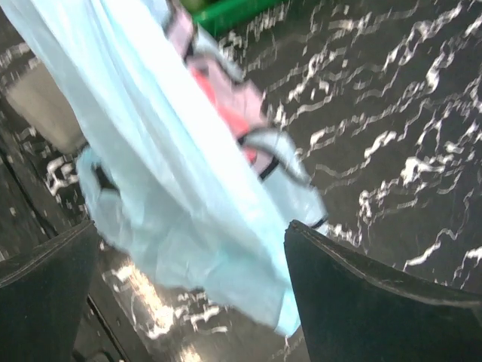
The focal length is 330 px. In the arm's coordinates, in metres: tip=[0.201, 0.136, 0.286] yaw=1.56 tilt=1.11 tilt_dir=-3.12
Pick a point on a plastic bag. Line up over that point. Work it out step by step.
Plastic bag: pixel (108, 52)
Going straight down, the gripper lands at: (203, 250)
Offset right in the image ~ -0.036 m
Offset up in the image ~ 0.078 m
Image right, in the arm's axes = (cos(yaw), sin(yaw)) = (cos(1.56), sin(1.56)) = (0.011, 1.000)
Image up, in the arm's axes = (-sin(yaw), cos(yaw)) = (-1.000, 0.011)
Move = offset right * image right + offset up * image up = -0.036 * (0.011, 1.000) + 0.078 * (-1.000, 0.011) = (-0.078, -0.035) m
Goal = tip + move = (0.201, 0.136) + (-0.078, -0.035) = (0.123, 0.101) m
Length of the move = sqrt((-0.078)**2 + (-0.035)**2) = 0.085 m
Lined up to begin with (within 0.02 m)? 0.085 >= 0.02, so no
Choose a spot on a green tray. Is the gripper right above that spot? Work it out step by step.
Green tray: pixel (224, 20)
Going straight down, the gripper lands at: (203, 250)
Offset right in the image ~ 0.035 m
Offset up in the image ~ 0.317 m
Image right, in the arm's axes = (cos(yaw), sin(yaw)) = (cos(1.56), sin(1.56)) = (0.011, 1.000)
Image up, in the arm's axes = (-sin(yaw), cos(yaw)) = (-1.000, 0.011)
Move = offset right * image right + offset up * image up = 0.035 * (0.011, 1.000) + 0.317 * (-1.000, 0.011) = (-0.317, 0.038) m
Goal = tip + move = (0.201, 0.136) + (-0.317, 0.038) = (-0.116, 0.174) m
Length of the move = sqrt((-0.317)**2 + 0.038**2) = 0.319 m
Lined up (within 0.02 m)? 0.319 >= 0.02, so no
